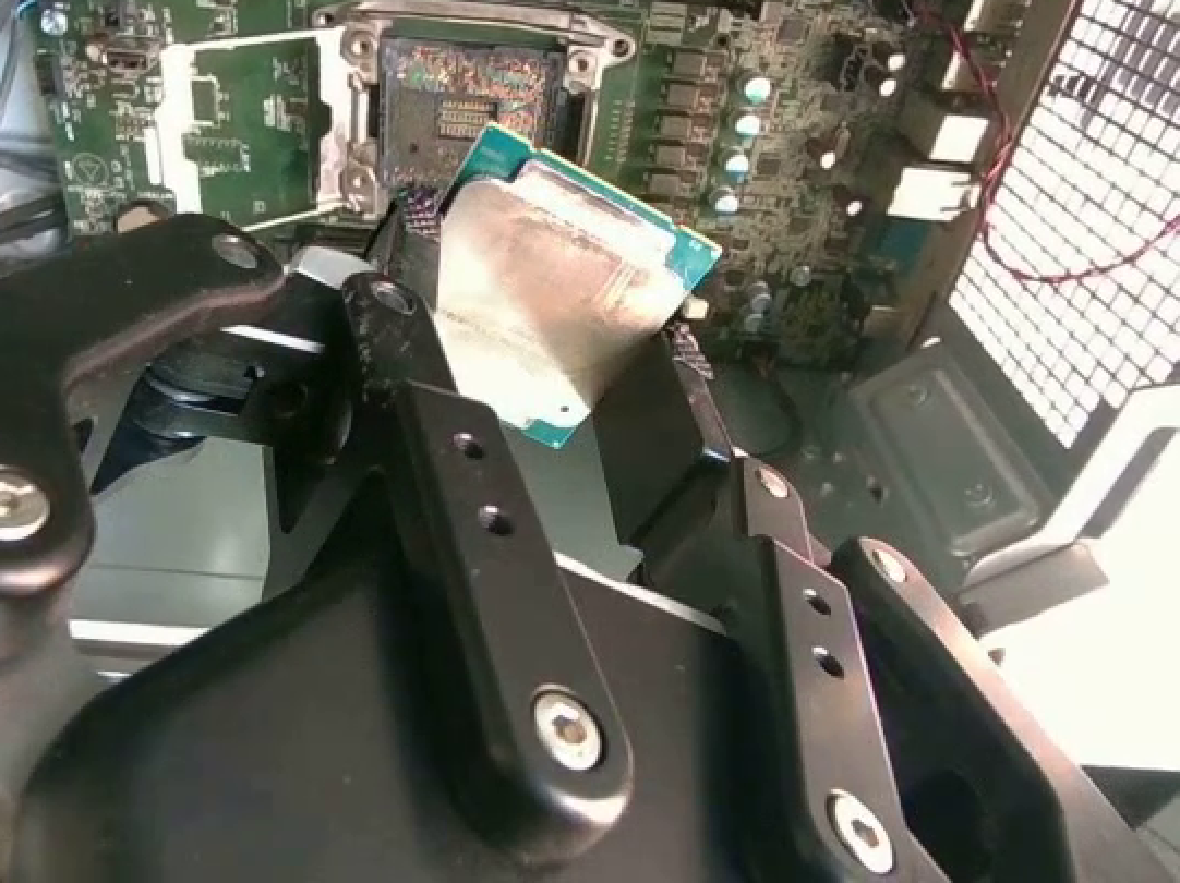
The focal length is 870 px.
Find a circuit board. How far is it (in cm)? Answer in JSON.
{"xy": [291, 22], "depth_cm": 27.4}
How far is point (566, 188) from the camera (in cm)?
13.5
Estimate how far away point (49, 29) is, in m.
0.274
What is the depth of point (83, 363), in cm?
7.7
